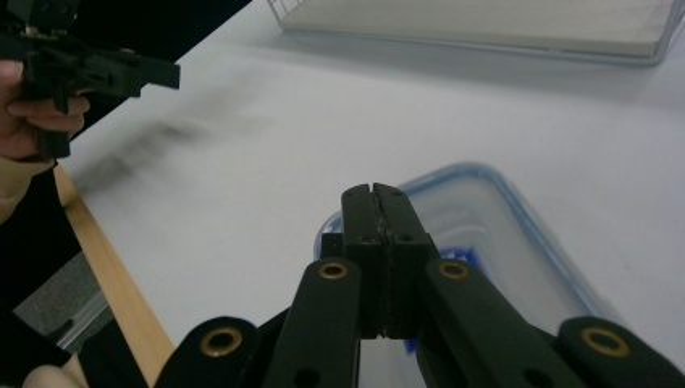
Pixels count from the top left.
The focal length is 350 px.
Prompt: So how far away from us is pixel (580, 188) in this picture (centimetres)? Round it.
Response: around 19 centimetres

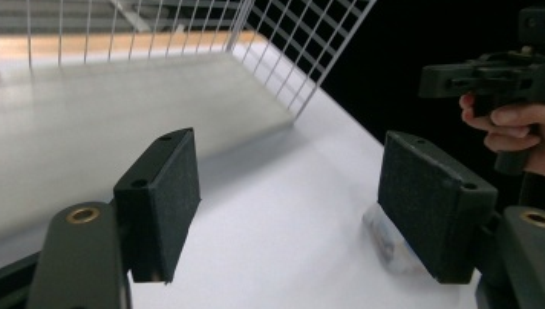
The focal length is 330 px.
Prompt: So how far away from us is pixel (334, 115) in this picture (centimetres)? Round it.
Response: around 55 centimetres

